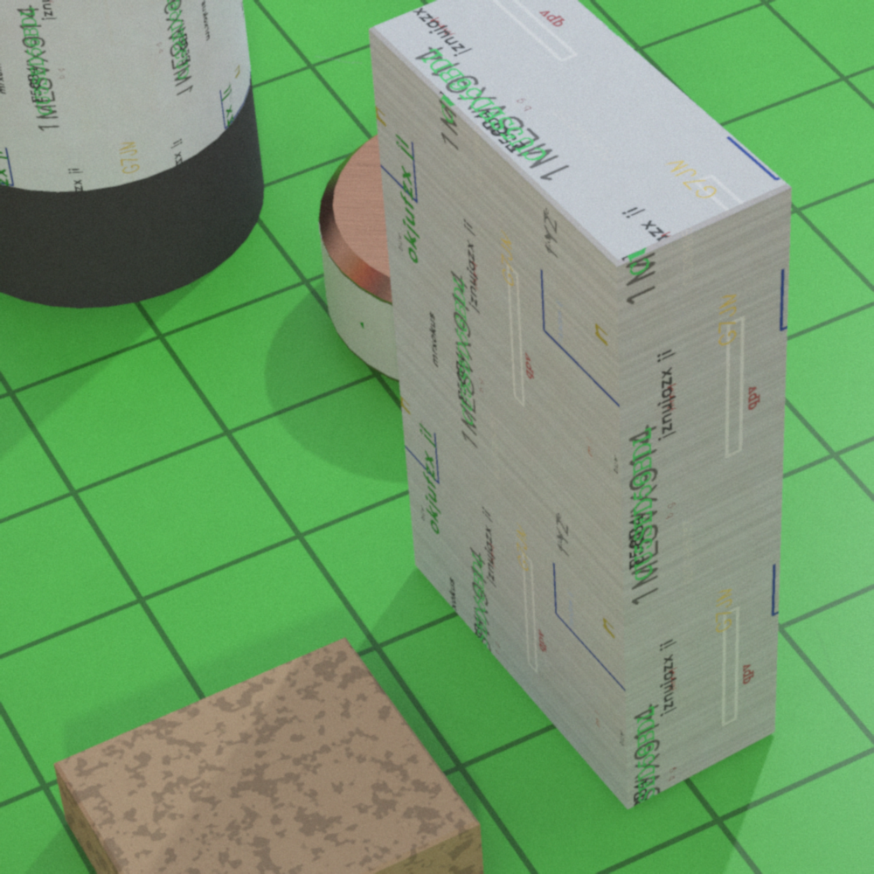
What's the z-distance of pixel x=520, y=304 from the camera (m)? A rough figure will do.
0.62 metres
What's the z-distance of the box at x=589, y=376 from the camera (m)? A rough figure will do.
0.61 metres
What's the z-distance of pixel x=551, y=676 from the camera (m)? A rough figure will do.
0.70 metres
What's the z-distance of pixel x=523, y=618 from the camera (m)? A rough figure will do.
0.70 metres
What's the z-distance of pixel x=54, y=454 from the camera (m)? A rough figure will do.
0.78 metres
